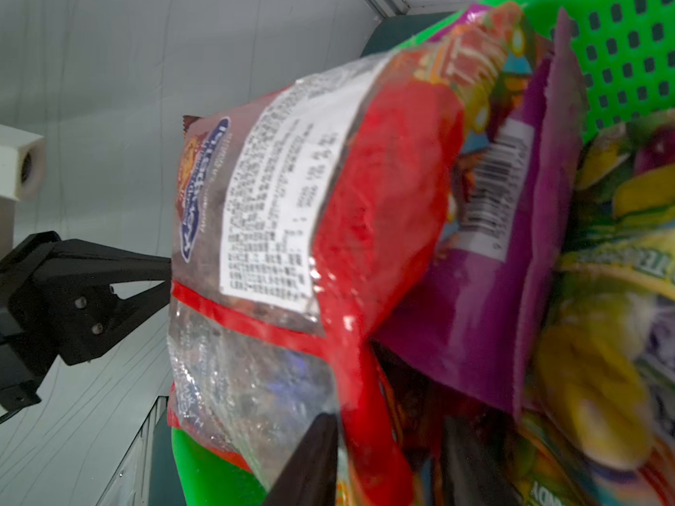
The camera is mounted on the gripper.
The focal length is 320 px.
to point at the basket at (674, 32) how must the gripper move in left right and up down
Slide 0.105 metres right and 0.102 metres up.
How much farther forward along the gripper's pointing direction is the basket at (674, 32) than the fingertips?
Approx. 0.074 metres.
